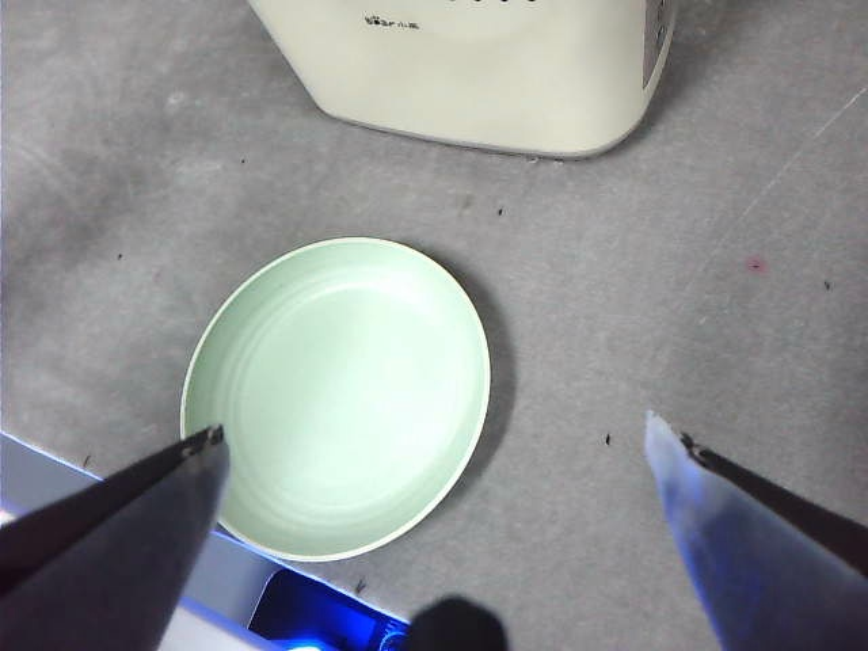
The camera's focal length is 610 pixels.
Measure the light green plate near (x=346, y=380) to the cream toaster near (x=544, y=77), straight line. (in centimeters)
Just about 21.3 cm.
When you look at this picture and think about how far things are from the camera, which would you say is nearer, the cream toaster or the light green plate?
The cream toaster is closest.
